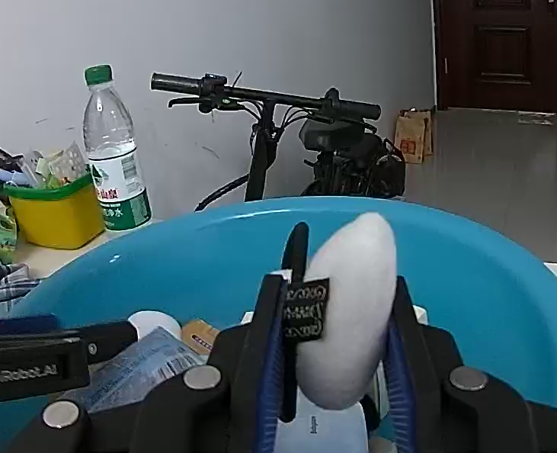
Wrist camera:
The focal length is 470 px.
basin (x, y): x=520, y=313
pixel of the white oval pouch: x=347, y=307
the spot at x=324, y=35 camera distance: 1743 mm
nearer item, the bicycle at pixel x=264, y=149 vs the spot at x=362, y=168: the bicycle at pixel x=264, y=149
